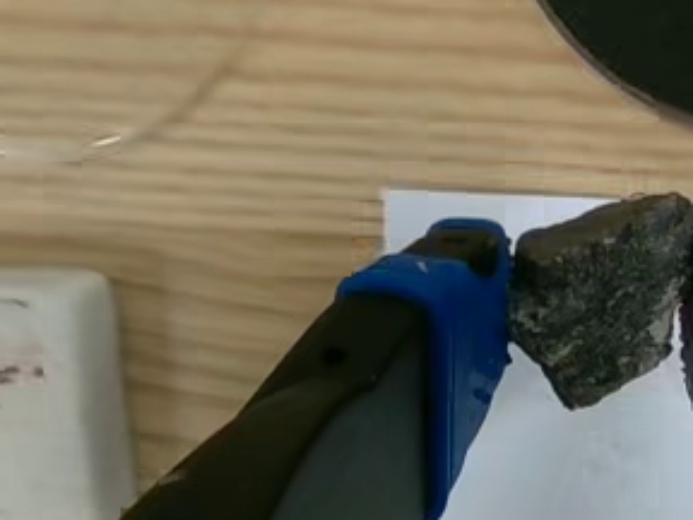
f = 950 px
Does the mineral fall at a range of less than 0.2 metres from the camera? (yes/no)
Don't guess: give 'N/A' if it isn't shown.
yes
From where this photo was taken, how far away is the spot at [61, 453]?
around 0.156 metres
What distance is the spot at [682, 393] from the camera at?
around 0.145 metres
